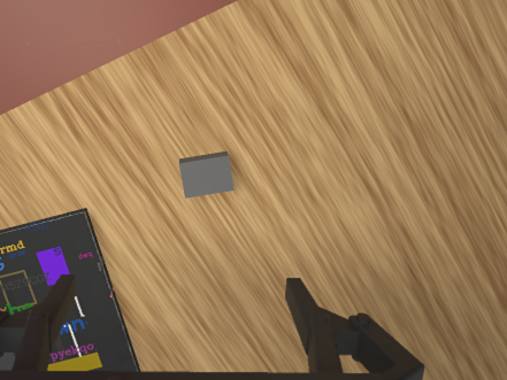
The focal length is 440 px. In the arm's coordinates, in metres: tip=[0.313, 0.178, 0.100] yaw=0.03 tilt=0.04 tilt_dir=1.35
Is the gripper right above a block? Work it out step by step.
Block: at (206, 175)
Where the gripper would land: (181, 200)
Error right in the image: about 0.015 m
Error up in the image: about 0.021 m
Image right, in the arm's axes = (cos(yaw), sin(yaw)) = (cos(0.03), sin(0.03)) = (1.000, 0.030)
Image up, in the arm's axes = (-sin(yaw), cos(yaw)) = (-0.030, 1.000)
Move = error right * image right + error up * image up = 0.015 * (1.000, 0.030) + 0.021 * (-0.030, 1.000) = (0.014, 0.021) m
Goal = tip + move = (0.313, 0.178) + (0.014, 0.021) = (0.327, 0.199) m
Distance to move = sqrt(0.014^2 + 0.021^2) = 0.025 m
Lined up (within 0.02 m)? 0.025 >= 0.02, so no
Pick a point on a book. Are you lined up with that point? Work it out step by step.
Book: at (12, 284)
Where the gripper would land: (181, 200)
Error right in the image: about -0.109 m
Error up in the image: about -0.056 m
Image right, in the arm's axes = (cos(yaw), sin(yaw)) = (cos(0.03), sin(0.03)) = (1.000, 0.030)
Image up, in the arm's axes = (-sin(yaw), cos(yaw)) = (-0.030, 1.000)
Move = error right * image right + error up * image up = -0.109 * (1.000, 0.030) + (-0.056) * (-0.030, 1.000) = (-0.107, -0.059) m
Goal = tip + move = (0.313, 0.178) + (-0.107, -0.059) = (0.206, 0.119) m
Distance to move = sqrt((-0.107)^2 + (-0.059)^2) = 0.122 m
Lined up (within 0.02 m)? 0.122 >= 0.02, so no
